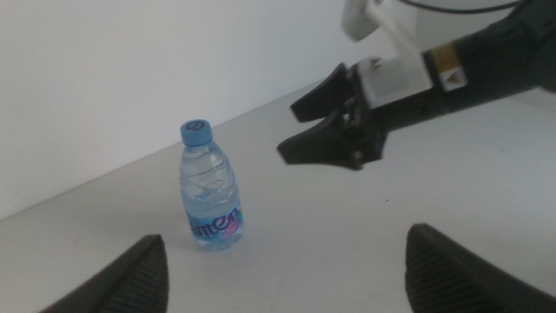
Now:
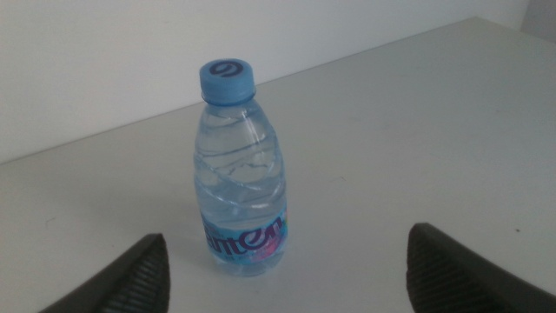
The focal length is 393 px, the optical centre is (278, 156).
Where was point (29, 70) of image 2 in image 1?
[48, 133]
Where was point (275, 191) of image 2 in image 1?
[231, 192]
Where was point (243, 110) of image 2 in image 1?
[207, 147]
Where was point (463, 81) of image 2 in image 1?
hidden
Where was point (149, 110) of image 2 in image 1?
[134, 151]
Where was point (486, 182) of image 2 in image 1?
[371, 173]
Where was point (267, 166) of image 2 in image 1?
[224, 178]
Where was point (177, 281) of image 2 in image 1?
[175, 260]
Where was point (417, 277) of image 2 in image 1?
on the gripper
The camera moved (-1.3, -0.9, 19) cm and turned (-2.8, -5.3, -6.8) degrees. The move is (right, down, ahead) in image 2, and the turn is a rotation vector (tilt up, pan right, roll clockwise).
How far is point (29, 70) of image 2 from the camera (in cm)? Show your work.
In image 1: (48, 133)
Lens distortion: small
With the camera's turn undone = (48, 133) rotated by (2.8, 5.3, 6.8) degrees = (98, 91)
Parallax in x = 98 - 29 = 69 px
Pixels from centre = 98 - 278 = -180 px
Depth = (focal length * move right - pixels from centre * move ahead) / parallax = (393 * (-1.3) - (-180) * 19) / 69 = (-510.9 - (-3420)) / 69 = 2909.1 / 69 = 42.2 cm
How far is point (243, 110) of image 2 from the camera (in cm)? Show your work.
In image 1: (207, 147)
Lens distortion: small
With the camera's turn undone = (207, 147) rotated by (2.8, 5.3, 6.8) degrees = (246, 122)
Parallax in y = 122 - 110 = 12 px
Pixels from centre = 122 - 156 = -34 px
Depth = (focal length * move down - pixels from centre * move ahead) / parallax = (393 * (-0.9) - (-34) * 19) / 12 = (-353.7 - (-646)) / 12 = 292.3 / 12 = 24.4 cm
